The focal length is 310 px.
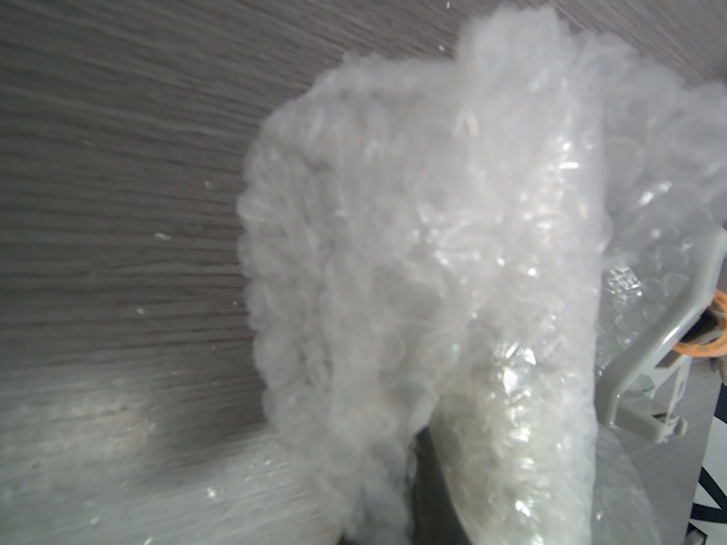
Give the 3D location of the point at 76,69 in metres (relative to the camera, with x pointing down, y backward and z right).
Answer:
(-0.042, -0.072, -0.062)

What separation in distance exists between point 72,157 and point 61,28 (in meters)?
0.03

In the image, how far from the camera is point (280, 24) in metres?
0.08

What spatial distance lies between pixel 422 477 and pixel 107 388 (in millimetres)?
82

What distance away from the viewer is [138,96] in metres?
0.08

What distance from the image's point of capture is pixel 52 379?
8.2 centimetres

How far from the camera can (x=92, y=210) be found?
7.8 centimetres

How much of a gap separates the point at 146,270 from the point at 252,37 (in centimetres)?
6.3

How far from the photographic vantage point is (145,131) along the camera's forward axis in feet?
0.26

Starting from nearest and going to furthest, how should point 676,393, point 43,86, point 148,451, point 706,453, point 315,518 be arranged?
point 43,86, point 148,451, point 315,518, point 676,393, point 706,453

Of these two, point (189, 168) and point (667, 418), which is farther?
point (667, 418)

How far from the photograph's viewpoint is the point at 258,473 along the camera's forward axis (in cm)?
10.7

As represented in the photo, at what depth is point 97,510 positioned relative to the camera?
91 millimetres

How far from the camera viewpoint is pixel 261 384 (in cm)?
10.2

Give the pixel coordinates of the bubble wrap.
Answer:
(424, 283)

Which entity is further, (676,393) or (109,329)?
(676,393)

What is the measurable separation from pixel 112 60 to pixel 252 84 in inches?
1.14

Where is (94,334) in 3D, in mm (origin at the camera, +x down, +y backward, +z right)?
(14, -83, -66)
